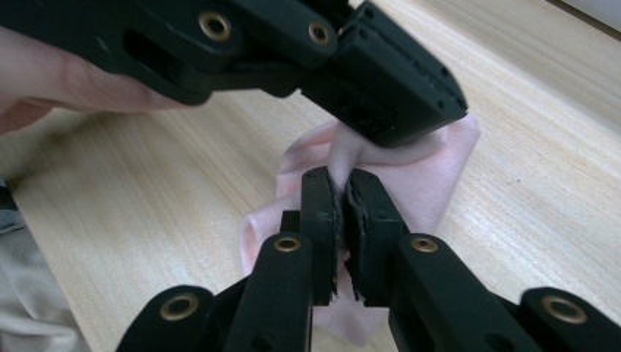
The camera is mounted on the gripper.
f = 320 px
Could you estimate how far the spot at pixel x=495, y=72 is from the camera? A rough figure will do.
roughly 14 cm
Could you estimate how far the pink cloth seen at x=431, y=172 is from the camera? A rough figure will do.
roughly 9 cm
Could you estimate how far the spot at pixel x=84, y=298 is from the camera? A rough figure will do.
roughly 13 cm
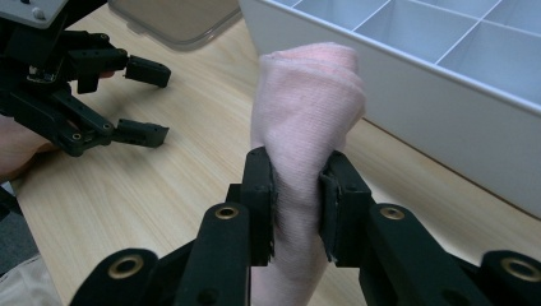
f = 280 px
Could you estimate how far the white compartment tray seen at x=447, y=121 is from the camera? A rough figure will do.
roughly 15 cm
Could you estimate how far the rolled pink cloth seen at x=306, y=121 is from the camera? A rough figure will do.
roughly 8 cm
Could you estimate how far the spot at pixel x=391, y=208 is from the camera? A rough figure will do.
roughly 7 cm
